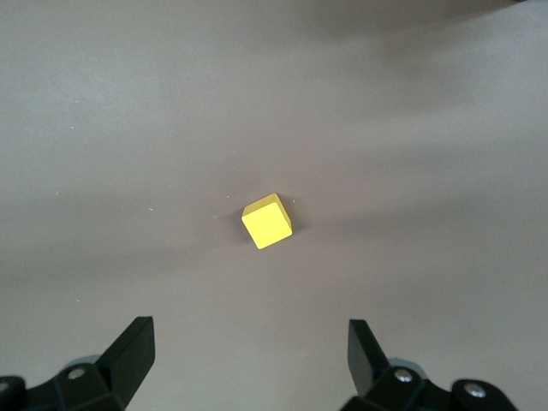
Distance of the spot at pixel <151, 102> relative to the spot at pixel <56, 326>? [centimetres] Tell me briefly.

Straight-line distance, the spot at pixel <56, 326> to the spot at pixel <151, 102>: 38.5 centimetres.

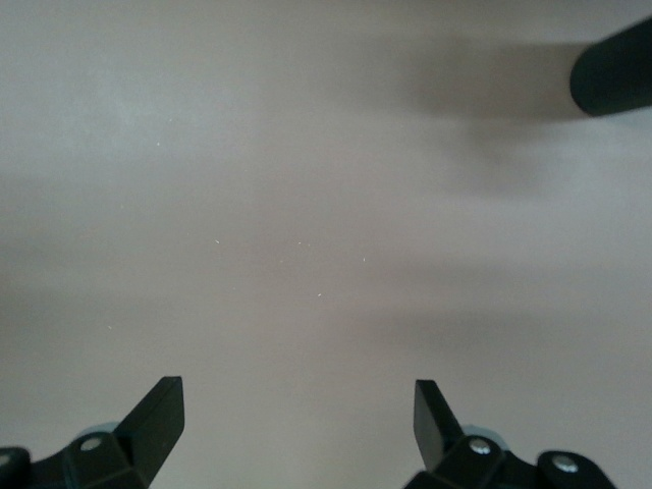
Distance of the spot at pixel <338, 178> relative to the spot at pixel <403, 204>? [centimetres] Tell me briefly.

Straight-line distance, the spot at pixel <403, 204> to the spot at pixel <338, 178>: 9.4 centimetres.

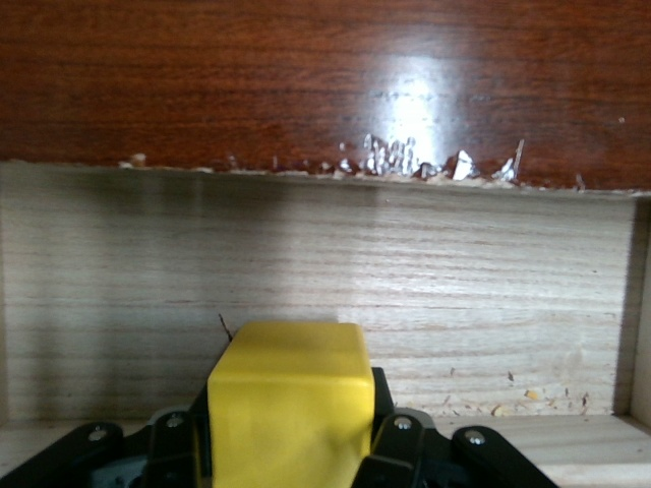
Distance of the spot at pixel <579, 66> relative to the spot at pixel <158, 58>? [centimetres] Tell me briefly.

Straight-line distance, the spot at pixel <158, 58> to the spot at pixel <579, 66>: 10.2 centimetres.

